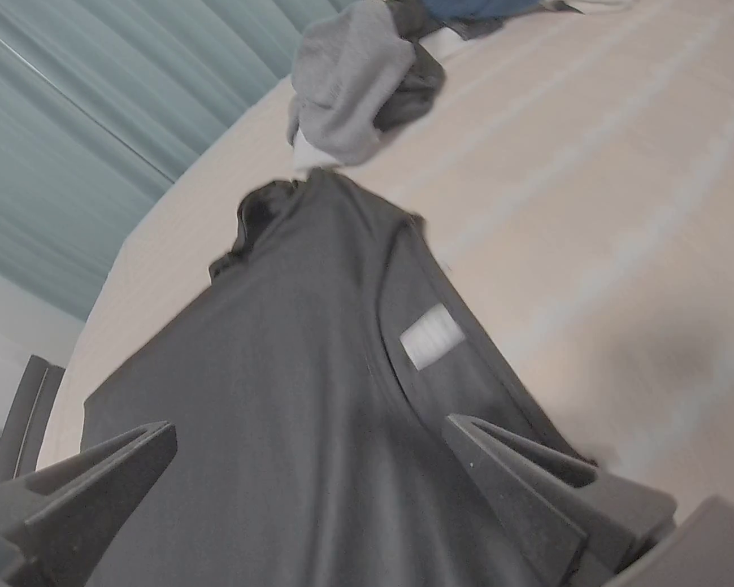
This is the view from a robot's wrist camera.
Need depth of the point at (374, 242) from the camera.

roughly 211 mm

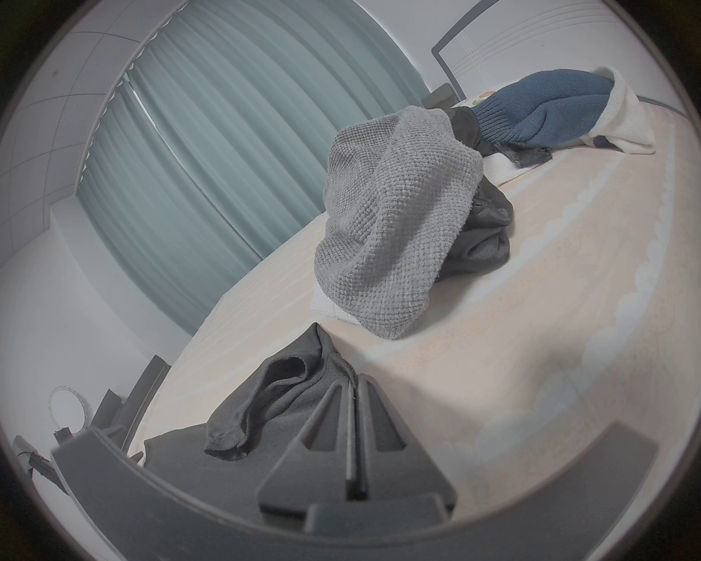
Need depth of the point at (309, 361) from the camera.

roughly 123 mm

